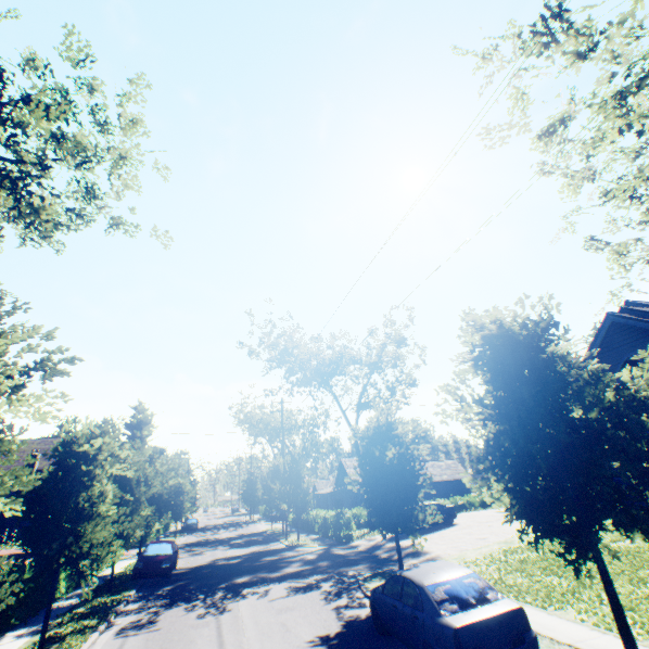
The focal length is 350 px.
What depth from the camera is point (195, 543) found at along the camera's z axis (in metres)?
33.1

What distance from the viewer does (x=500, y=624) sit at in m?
6.59

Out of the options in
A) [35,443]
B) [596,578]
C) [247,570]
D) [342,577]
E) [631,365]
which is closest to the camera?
[596,578]

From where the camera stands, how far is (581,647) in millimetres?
7515

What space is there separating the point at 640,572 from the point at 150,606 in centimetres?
1757

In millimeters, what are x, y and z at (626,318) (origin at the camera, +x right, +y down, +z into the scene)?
(13325, -248, 15535)

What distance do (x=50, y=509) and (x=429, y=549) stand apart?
17.5 m

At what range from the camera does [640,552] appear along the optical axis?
12.8 metres

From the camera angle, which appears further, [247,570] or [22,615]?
[247,570]

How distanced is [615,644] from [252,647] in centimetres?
842

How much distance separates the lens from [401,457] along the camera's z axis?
43.1ft

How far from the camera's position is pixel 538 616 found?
9249 millimetres

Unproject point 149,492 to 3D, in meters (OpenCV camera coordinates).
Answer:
(-8.89, 8.52, 17.51)

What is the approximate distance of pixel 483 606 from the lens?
6.96 metres

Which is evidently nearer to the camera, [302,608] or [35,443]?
[302,608]

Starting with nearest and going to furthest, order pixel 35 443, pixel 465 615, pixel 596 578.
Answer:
pixel 465 615 → pixel 596 578 → pixel 35 443

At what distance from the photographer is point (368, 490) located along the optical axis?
46.9 ft

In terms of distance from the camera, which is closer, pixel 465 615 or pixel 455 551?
pixel 465 615

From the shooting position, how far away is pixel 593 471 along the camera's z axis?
236 inches

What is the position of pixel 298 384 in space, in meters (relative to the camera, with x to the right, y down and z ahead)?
(-2.58, 6.10, 34.93)

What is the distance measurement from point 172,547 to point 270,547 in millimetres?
8956

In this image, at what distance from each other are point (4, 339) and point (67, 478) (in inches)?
289

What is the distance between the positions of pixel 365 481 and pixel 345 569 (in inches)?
264
